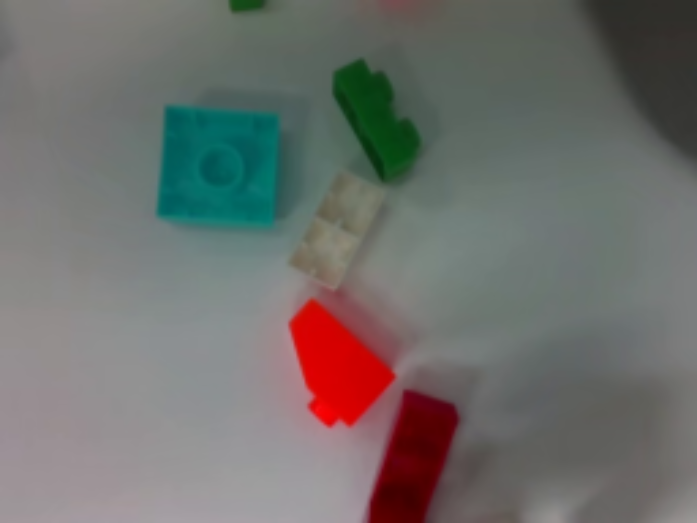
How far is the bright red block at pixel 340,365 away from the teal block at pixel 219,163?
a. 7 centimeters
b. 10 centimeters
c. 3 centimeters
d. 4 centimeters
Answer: a.
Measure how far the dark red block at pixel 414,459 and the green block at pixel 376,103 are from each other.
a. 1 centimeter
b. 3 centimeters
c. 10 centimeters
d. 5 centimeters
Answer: c.
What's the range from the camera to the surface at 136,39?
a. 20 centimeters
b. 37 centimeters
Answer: a.
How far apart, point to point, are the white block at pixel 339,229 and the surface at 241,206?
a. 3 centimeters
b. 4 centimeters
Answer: a.
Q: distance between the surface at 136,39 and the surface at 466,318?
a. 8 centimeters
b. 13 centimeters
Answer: b.
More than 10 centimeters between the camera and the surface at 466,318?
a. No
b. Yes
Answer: b.
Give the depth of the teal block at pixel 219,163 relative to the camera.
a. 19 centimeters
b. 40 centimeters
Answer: a.
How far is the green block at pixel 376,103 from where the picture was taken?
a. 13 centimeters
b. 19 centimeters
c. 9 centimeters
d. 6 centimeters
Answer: b.
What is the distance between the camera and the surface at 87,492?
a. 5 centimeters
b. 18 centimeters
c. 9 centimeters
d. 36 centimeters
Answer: b.
